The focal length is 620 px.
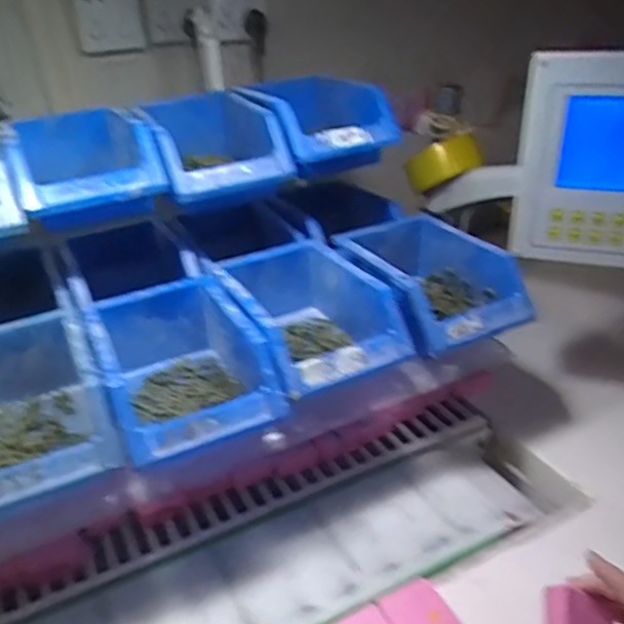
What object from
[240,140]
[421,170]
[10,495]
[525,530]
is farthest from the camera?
[421,170]

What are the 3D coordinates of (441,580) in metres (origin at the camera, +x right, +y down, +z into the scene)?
(0.102, 0.212, 0.491)

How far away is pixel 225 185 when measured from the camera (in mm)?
602

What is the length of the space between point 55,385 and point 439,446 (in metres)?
0.368

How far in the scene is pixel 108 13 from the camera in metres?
0.873

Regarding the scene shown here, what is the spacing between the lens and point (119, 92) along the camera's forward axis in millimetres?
926

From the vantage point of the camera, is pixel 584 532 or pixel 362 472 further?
pixel 362 472

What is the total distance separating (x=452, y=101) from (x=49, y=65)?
56.2 cm

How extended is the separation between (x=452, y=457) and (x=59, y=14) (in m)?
0.769

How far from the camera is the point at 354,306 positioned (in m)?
0.596

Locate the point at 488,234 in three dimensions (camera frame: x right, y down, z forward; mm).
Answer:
(222, -98, 782)

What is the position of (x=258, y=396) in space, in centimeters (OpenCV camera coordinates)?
(-4.2, 6.5, 48.0)

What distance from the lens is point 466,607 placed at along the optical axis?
1.527 ft

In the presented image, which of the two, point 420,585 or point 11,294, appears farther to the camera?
point 11,294

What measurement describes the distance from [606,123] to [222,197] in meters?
0.351

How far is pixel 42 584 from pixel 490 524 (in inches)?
14.85

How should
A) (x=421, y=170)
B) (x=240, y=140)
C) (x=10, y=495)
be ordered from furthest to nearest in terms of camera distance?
1. (x=421, y=170)
2. (x=240, y=140)
3. (x=10, y=495)

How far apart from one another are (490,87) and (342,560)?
2.170 ft

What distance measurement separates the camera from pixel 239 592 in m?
0.489

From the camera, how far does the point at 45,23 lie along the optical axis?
0.852m

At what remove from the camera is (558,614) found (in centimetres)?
40.4

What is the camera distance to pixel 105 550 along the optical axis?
548 millimetres

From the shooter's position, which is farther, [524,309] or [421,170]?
[421,170]
